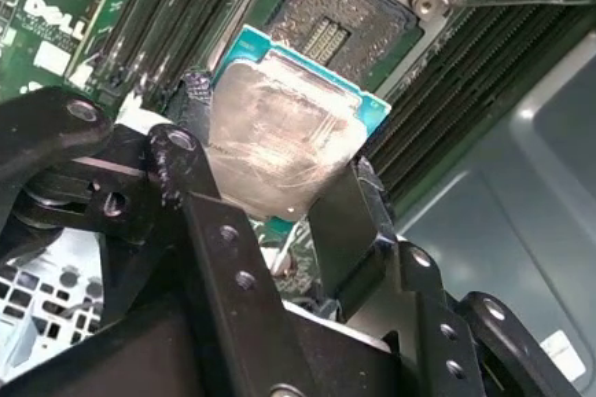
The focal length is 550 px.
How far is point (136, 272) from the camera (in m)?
0.101
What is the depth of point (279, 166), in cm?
14.6
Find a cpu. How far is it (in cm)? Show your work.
Pixel: (279, 133)
Edges: (211, 97), (338, 169)
Size in the image = √((338 − 211)² + (169 − 97)²) = 146 px
True size ≈ 3.9 cm
Depth = focal length × true size / size in the image = 550 × 3.9 / 146 = 14.7 cm
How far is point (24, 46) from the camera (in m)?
0.232
